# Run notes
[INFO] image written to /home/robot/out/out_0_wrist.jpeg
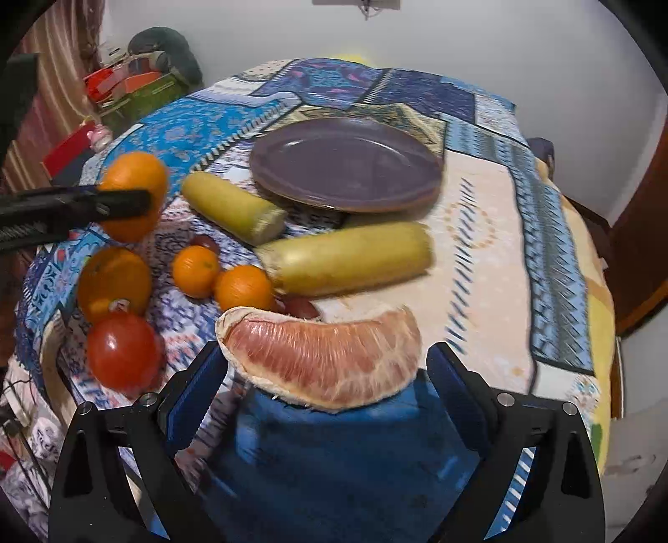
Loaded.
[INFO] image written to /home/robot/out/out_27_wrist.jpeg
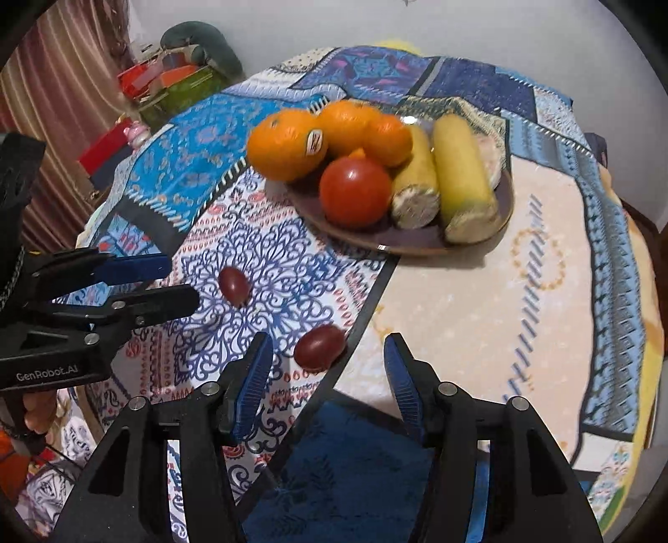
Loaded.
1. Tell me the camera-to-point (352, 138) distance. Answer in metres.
About 0.182 metres
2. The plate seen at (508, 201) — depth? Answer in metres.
About 0.156 metres
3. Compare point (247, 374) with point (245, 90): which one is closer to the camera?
Point (247, 374)
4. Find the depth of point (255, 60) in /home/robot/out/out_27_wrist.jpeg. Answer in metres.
About 1.047 metres
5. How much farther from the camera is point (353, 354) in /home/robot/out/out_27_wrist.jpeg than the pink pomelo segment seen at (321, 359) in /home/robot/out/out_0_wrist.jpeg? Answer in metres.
0.023 metres
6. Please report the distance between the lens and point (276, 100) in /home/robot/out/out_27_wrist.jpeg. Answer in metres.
About 0.329 metres
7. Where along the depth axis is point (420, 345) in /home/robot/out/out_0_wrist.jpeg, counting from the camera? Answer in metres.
About 0.127 metres
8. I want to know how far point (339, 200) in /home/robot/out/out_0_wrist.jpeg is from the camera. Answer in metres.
About 0.194 metres
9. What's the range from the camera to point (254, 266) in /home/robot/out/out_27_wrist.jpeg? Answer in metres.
About 0.175 metres
